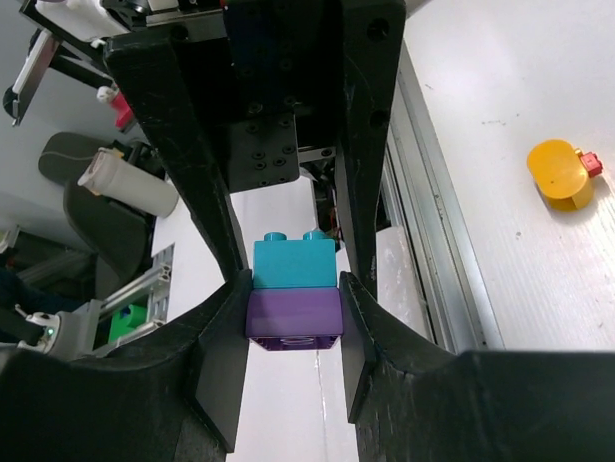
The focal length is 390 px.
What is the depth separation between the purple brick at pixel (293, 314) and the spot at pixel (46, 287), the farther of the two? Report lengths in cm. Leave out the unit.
248.8
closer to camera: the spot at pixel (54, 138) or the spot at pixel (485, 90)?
spot at pixel (485, 90)
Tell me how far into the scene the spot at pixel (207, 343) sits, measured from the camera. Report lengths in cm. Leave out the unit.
8.1
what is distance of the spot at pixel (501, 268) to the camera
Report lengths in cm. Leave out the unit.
37.7
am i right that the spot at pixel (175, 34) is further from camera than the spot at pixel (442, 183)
No
